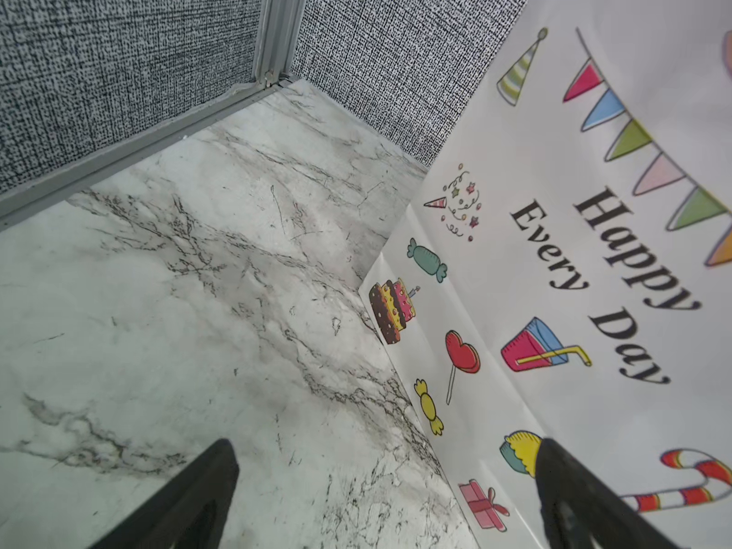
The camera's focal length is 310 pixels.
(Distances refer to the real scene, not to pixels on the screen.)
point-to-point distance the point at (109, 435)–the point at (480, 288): 20.4 cm.
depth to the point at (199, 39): 33.8 cm.
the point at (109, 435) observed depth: 15.9 cm.
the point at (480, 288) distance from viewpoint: 16.4 cm.
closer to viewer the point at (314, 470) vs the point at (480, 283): The point at (480, 283).
